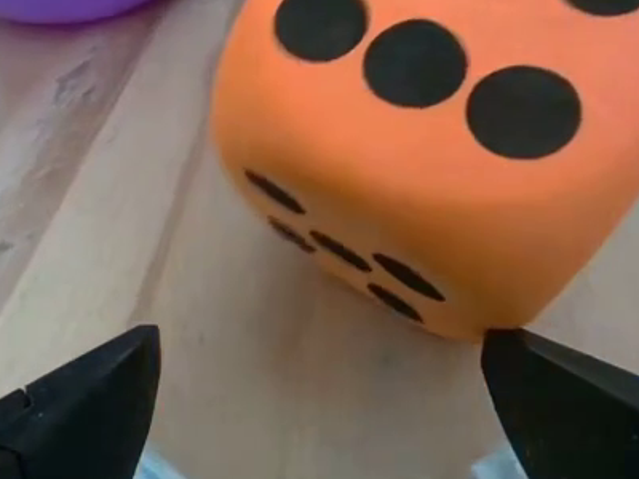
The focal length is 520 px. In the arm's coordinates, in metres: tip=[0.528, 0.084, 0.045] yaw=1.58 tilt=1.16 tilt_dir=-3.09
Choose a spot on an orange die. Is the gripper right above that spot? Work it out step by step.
Orange die: at (456, 99)
Going straight down, the gripper lands at: (318, 343)
Error right in the picture: about 0.021 m
Error up in the picture: about 0.007 m
Picture right, in the arm's axes = (cos(yaw), sin(yaw)) = (cos(1.58), sin(1.58)) = (-0.009, 1.000)
Picture up, in the arm's axes = (-sin(yaw), cos(yaw)) = (-1.000, -0.009)
Move = error right * picture right + error up * picture up = 0.021 * (-0.009, 1.000) + 0.007 * (-1.000, -0.009) = (-0.007, 0.021) m
New position = tip + move = (0.528, 0.084) + (-0.007, 0.021) = (0.521, 0.105) m
Length of the move = sqrt((-0.007)^2 + 0.021^2) = 0.022 m
Lined up (within 0.02 m)? 0.022 >= 0.02, so no
